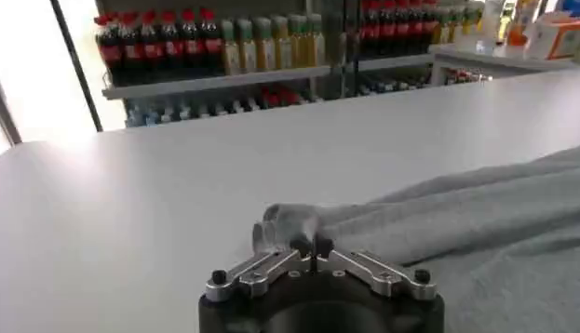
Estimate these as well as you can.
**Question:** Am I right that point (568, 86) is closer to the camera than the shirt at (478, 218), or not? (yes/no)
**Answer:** no

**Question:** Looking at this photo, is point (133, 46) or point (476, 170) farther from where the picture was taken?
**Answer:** point (133, 46)

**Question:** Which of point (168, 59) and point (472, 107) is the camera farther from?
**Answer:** point (168, 59)

